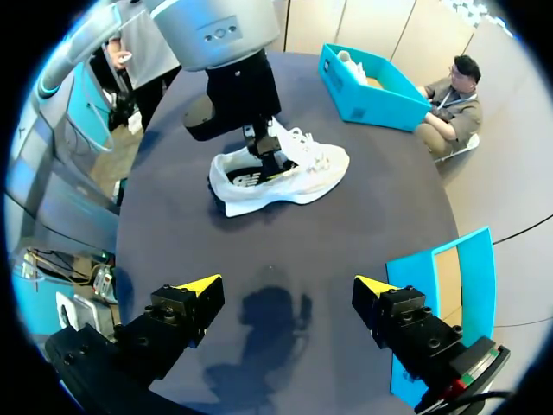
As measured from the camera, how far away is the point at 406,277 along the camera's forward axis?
0.899 feet

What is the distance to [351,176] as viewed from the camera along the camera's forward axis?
411 millimetres

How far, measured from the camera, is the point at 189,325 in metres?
0.063

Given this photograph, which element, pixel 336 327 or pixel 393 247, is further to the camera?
pixel 393 247

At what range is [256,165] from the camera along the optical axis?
13.54 inches

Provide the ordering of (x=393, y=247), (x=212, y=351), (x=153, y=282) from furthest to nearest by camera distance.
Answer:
(x=393, y=247), (x=153, y=282), (x=212, y=351)

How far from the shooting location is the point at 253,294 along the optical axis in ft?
1.012

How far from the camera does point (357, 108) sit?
42.8 centimetres

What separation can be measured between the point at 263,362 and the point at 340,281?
0.224 metres

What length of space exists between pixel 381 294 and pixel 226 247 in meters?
0.304

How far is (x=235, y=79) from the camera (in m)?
0.124

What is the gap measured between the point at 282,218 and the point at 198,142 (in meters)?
0.305

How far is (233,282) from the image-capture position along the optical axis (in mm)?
312

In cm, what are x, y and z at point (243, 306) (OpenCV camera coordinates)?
(-8.4, 17.4, 29.8)

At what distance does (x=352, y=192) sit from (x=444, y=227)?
1.079ft

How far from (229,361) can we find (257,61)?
453 mm

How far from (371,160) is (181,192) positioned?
48.2 cm

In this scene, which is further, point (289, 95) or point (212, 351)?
point (289, 95)

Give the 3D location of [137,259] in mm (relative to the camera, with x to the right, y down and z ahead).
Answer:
(-345, 108, 299)

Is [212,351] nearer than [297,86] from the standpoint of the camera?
Yes

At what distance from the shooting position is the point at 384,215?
38.5 cm

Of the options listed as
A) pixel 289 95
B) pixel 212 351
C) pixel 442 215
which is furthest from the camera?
pixel 289 95

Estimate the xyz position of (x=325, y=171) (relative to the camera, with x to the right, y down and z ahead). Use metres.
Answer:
(0.070, -0.079, 0.338)
